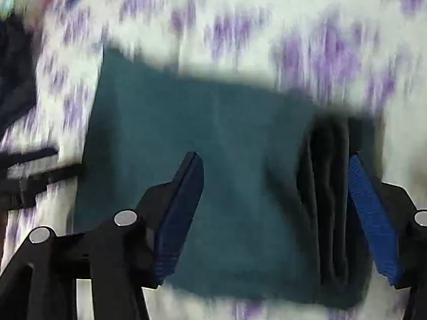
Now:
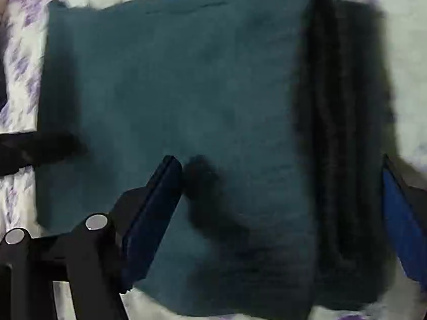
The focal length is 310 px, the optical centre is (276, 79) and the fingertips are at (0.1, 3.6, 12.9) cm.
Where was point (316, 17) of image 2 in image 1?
[326, 127]
